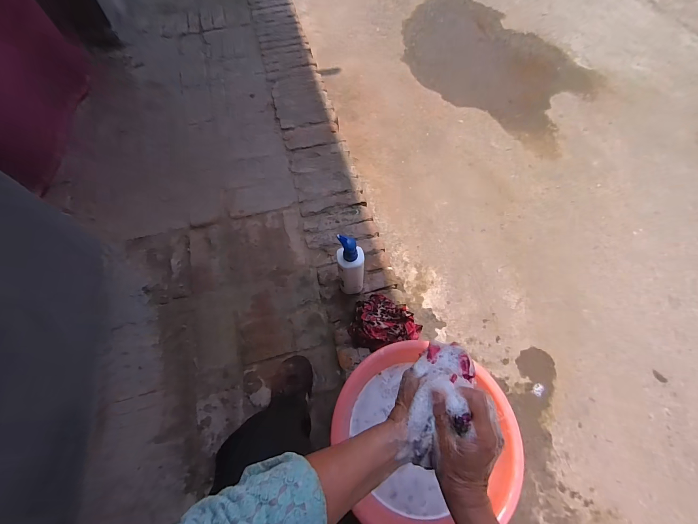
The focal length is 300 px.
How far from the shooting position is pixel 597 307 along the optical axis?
37.00 inches

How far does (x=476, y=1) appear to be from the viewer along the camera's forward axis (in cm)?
167.8

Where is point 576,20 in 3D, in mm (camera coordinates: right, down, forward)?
(1210, -1284, 1612)

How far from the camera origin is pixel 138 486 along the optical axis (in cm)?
67.2

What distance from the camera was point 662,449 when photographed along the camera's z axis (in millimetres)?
768

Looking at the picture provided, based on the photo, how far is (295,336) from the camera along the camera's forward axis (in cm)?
82.8

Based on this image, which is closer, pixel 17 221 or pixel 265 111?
pixel 17 221

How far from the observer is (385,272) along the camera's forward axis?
2.976 feet

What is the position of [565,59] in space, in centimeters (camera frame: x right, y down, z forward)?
(99.8, -93.3, 139.8)

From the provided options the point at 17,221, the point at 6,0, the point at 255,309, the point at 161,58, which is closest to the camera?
the point at 17,221

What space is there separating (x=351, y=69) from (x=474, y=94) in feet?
1.930

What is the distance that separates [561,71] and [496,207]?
31.54 inches

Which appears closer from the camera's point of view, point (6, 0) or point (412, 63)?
point (6, 0)

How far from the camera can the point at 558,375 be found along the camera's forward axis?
85.1cm

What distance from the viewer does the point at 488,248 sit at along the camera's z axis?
103.6 cm

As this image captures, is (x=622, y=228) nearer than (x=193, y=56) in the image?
Yes

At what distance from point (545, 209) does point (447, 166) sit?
0.386 meters

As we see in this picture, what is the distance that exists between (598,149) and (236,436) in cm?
158.3

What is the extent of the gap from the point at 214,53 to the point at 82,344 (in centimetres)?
133.3

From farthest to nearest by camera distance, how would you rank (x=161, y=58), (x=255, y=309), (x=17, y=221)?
1. (x=161, y=58)
2. (x=255, y=309)
3. (x=17, y=221)

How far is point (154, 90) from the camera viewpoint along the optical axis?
4.146 feet

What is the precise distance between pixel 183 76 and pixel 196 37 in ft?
0.910

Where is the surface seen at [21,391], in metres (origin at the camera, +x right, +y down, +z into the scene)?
(-0.608, 0.240, 0.562)
